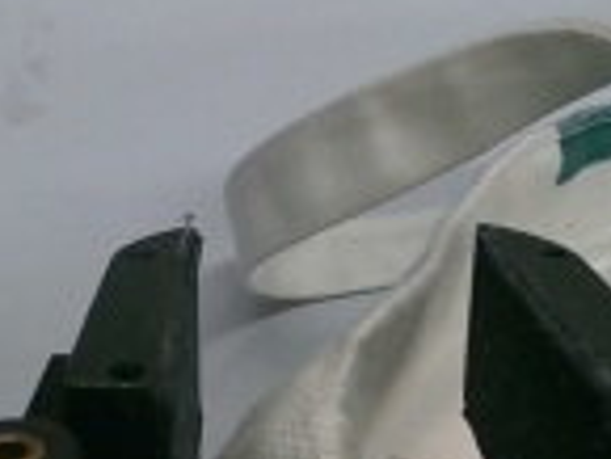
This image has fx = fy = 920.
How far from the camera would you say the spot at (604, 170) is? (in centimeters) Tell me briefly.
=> 17.2 cm or so.
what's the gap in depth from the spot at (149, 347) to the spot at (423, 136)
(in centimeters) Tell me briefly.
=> The spot at (423, 136) is farther by 9.9 cm.
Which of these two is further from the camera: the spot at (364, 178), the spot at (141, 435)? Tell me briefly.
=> The spot at (364, 178) is more distant.
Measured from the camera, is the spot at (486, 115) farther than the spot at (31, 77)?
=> no
